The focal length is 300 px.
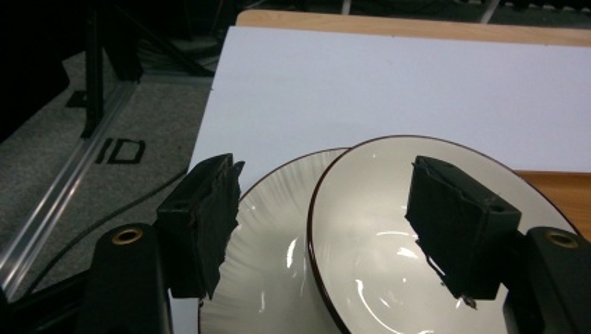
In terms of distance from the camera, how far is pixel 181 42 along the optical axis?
1.298 m

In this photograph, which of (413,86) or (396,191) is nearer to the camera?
(396,191)

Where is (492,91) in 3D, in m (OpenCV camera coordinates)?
(0.204, -0.079, 0.311)

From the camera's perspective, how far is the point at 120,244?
6.5 centimetres

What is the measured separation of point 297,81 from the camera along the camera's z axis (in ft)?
0.985

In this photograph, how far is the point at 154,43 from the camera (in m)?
1.208

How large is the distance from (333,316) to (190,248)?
5.2cm

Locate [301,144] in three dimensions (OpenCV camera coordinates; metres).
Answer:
(0.005, -0.019, 0.245)

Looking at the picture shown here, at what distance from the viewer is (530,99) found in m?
0.305

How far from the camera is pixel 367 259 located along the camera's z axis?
0.177 metres

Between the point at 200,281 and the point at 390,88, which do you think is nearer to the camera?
the point at 200,281

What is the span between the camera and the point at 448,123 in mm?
273

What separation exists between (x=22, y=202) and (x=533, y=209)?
1.219 meters

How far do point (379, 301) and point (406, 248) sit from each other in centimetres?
3.7

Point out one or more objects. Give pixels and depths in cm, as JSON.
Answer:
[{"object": "bowl", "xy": [390, 237], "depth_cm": 18.7}, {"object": "ribbed white plate", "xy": [272, 242], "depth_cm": 17.9}]

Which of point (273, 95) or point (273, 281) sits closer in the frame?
point (273, 281)

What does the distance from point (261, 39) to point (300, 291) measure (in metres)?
0.284

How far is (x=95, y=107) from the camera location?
3.692 feet
